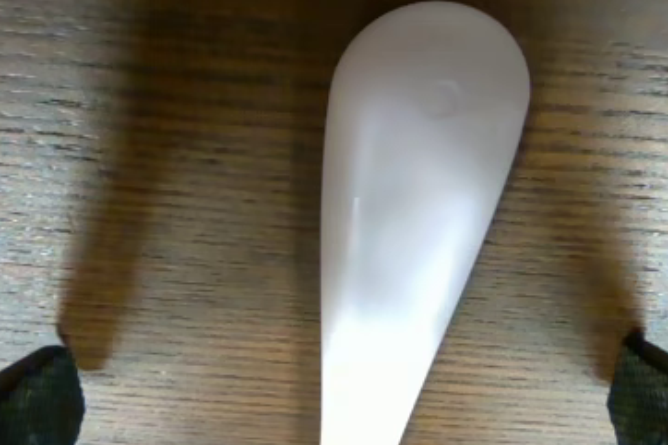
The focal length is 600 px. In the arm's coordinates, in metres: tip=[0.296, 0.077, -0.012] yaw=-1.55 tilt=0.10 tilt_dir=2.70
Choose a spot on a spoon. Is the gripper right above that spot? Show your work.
Spoon: pixel (429, 98)
Where the gripper would land: (344, 375)
Offset right in the picture ≈ 0.010 m
Offset up in the picture ≈ 0.051 m
Picture right, in the arm's axes = (cos(yaw), sin(yaw)) = (cos(-1.55), sin(-1.55)) = (0.021, -1.000)
Picture up, in the arm's axes = (-sin(yaw), cos(yaw)) = (1.000, 0.021)
Move = offset right · picture right + offset up · picture up = 0.010 · (0.021, -1.000) + 0.051 · (1.000, 0.021) = (0.051, -0.009) m
Target = tip + move = (0.296, 0.077) + (0.051, -0.009) = (0.347, 0.068) m
Distance to move = √(0.051² + (-0.009)²) = 0.052 m
Lined up (within 0.02 m)? 0.052 ≥ 0.02, so no
